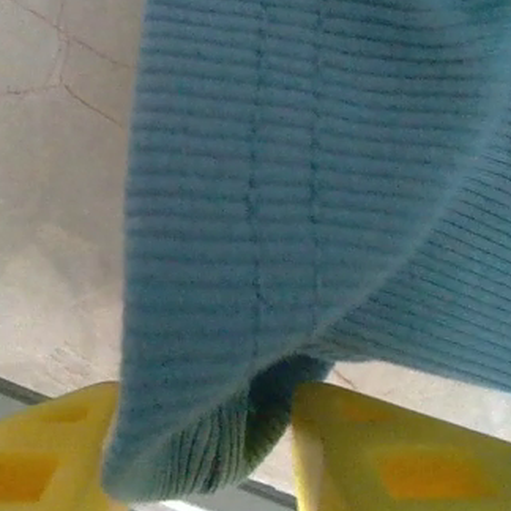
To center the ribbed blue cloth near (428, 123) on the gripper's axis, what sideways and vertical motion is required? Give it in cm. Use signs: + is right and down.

2.3, -4.9

